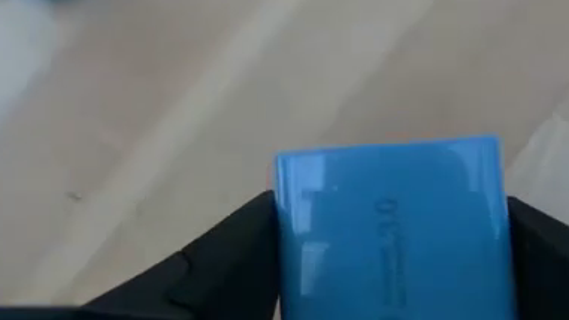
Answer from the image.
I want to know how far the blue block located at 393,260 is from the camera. 8.8 cm
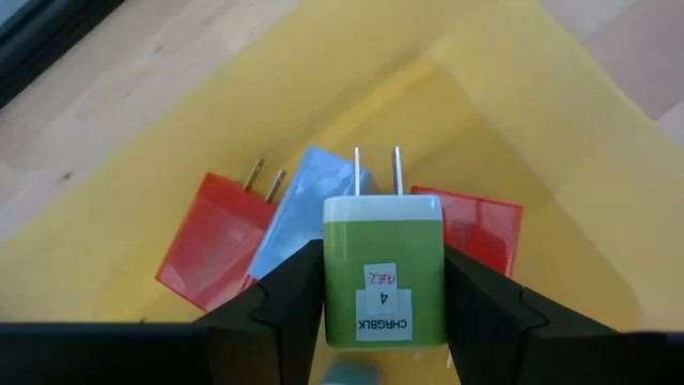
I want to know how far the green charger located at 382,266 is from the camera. 8.6 cm
